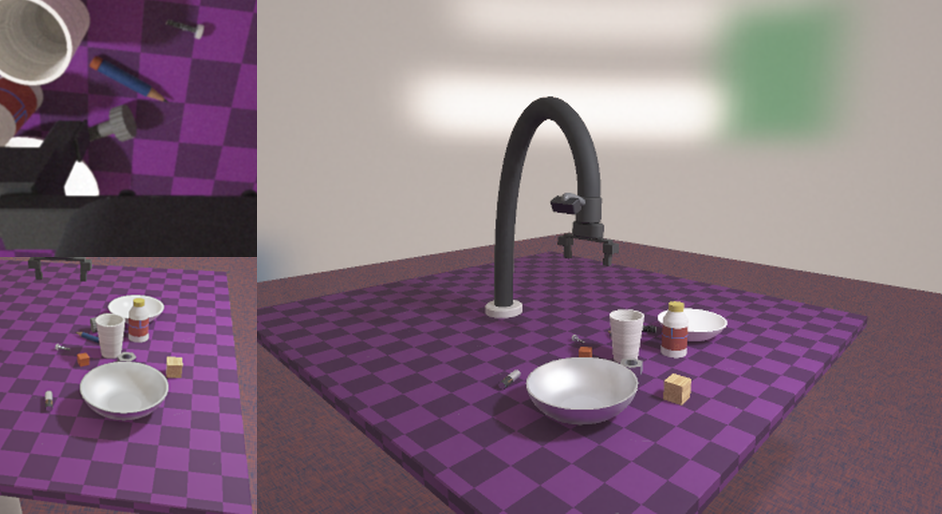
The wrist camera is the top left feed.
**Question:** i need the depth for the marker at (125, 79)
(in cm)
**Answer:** Maybe 29.4 cm.

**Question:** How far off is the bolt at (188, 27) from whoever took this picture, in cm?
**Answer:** Somewhere near 25.9 cm.

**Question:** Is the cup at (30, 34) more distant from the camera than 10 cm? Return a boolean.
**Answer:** true

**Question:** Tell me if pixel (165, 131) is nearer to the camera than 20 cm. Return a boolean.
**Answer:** false

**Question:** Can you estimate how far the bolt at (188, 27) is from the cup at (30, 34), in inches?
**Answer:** Around 5.7 in.

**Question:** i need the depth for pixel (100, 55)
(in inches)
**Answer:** I'd say 11.7 in.

